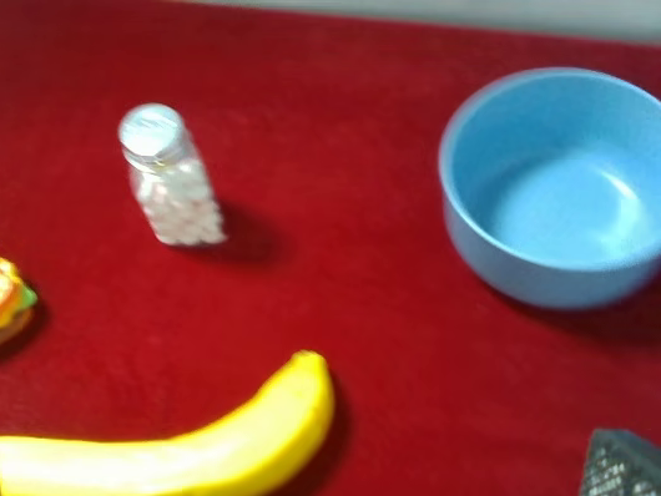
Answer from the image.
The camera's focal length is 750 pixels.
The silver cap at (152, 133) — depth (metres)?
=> About 0.36 m from the camera.
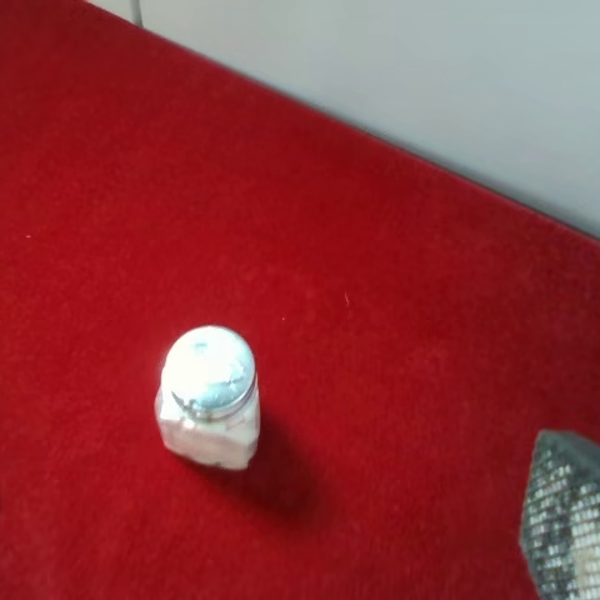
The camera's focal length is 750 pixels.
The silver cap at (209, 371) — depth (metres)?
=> About 0.25 m from the camera.
